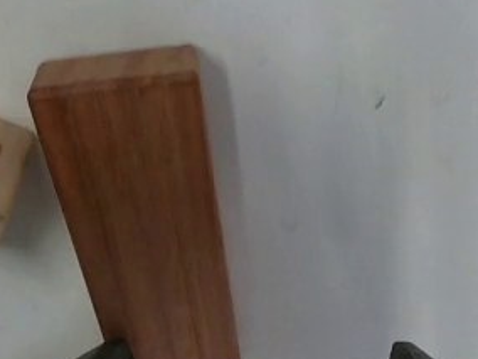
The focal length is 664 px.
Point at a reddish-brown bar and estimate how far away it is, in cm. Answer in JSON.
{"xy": [142, 226], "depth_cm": 12.8}
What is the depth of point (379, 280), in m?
0.166
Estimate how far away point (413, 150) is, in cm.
14.4
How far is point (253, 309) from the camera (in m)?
0.166
